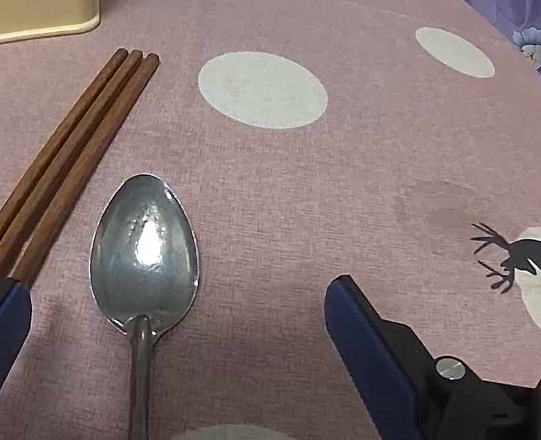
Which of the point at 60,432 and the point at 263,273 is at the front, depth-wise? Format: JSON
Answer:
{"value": "point at 60,432"}
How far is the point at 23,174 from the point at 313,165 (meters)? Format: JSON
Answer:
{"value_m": 0.130}
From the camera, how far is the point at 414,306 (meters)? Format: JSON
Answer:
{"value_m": 0.160}
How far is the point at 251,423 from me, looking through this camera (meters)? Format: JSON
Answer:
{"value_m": 0.124}
